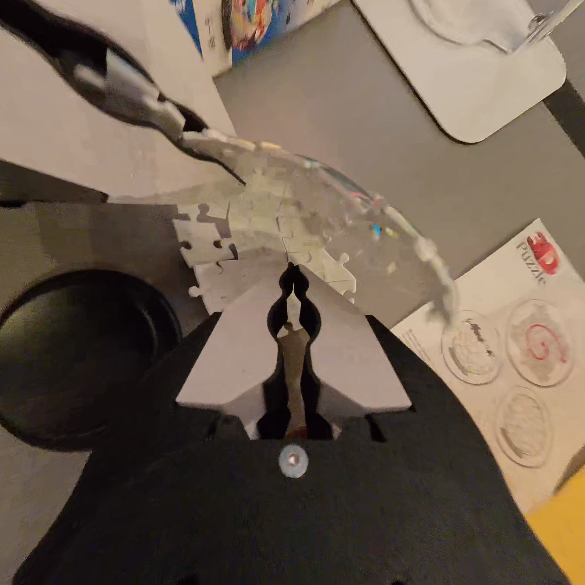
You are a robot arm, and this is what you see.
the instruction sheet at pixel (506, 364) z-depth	17.8 cm
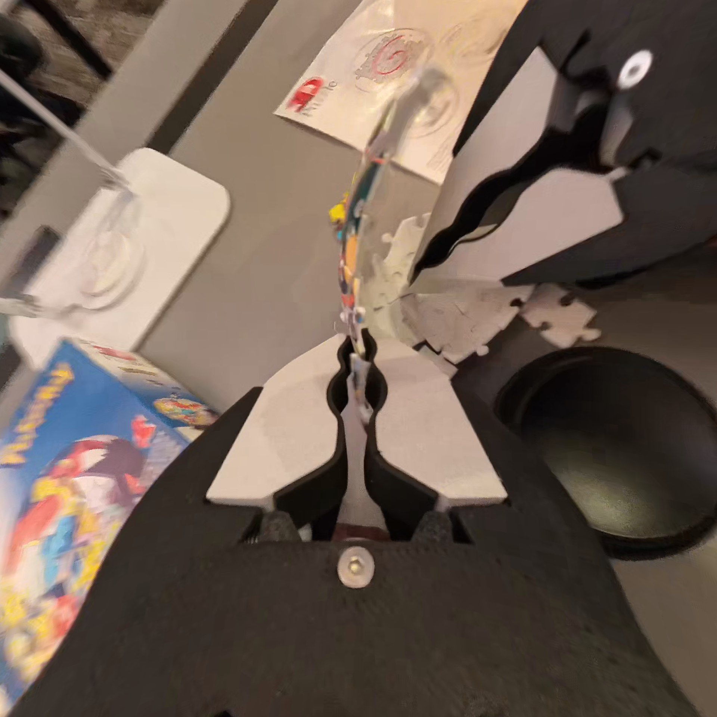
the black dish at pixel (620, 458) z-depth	12.6 cm
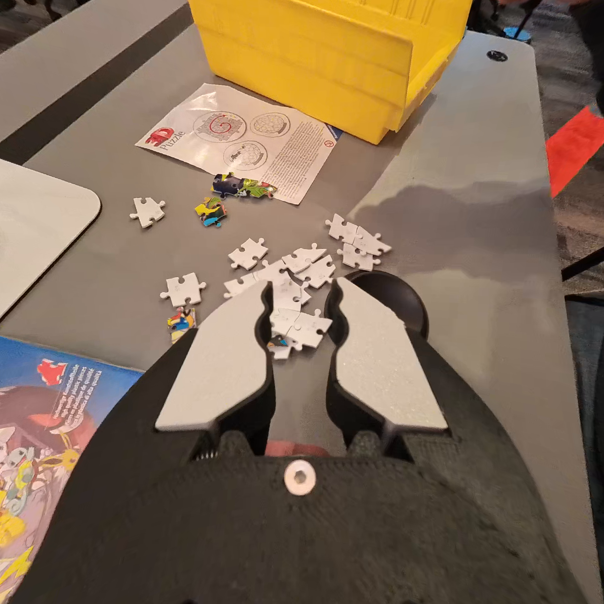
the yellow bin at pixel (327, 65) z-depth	27.0 cm
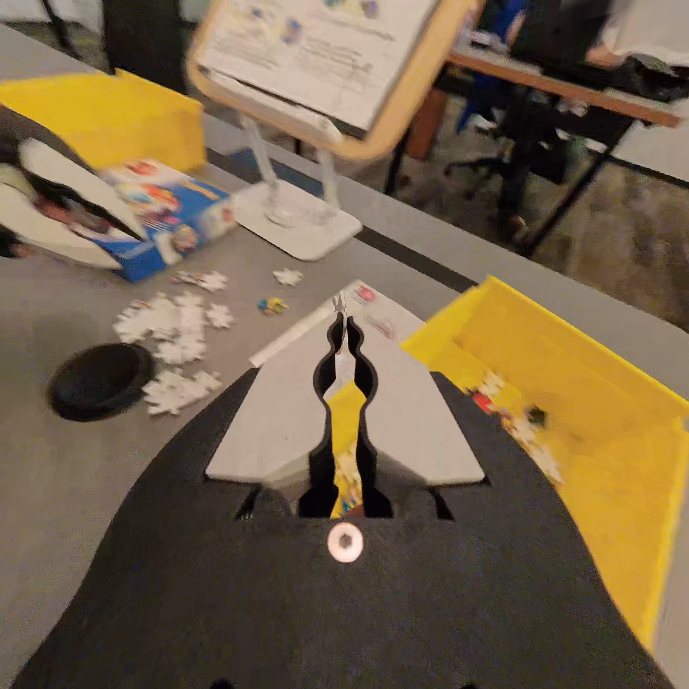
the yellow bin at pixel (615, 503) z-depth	23.1 cm
